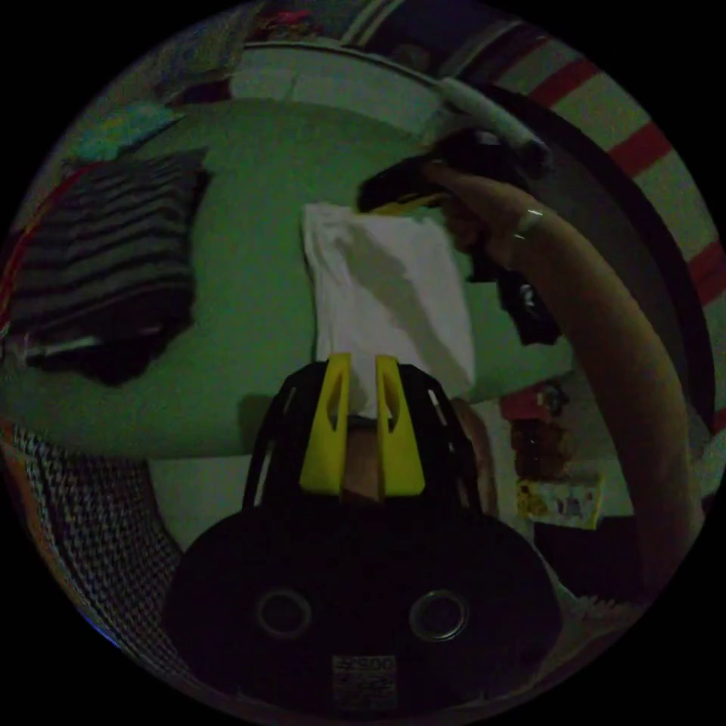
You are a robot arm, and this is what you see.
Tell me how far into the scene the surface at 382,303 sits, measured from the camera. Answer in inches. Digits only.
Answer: 16.3
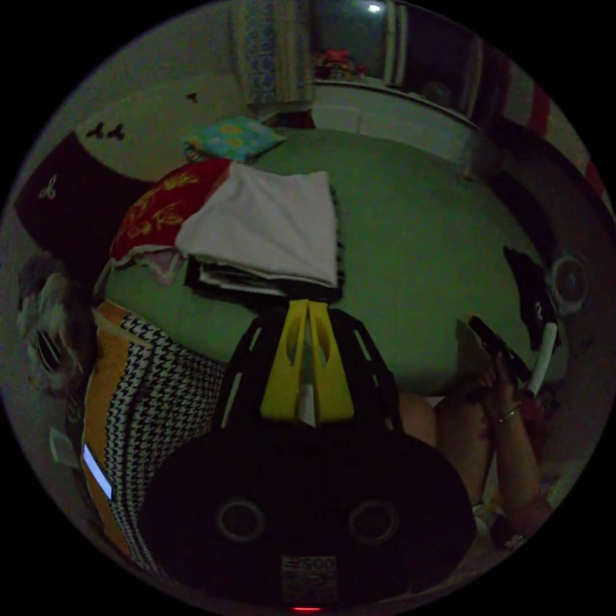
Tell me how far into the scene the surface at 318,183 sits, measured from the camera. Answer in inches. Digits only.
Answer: 20.2
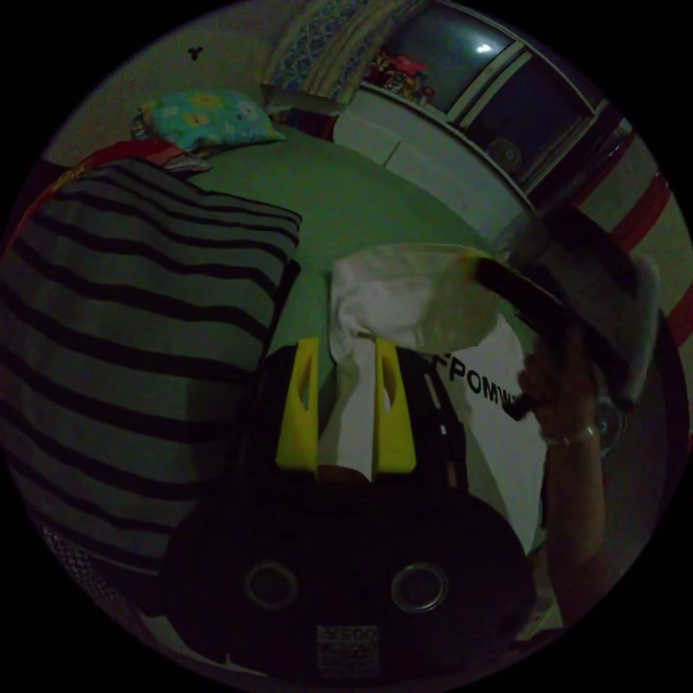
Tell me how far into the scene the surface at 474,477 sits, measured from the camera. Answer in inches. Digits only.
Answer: 12.0
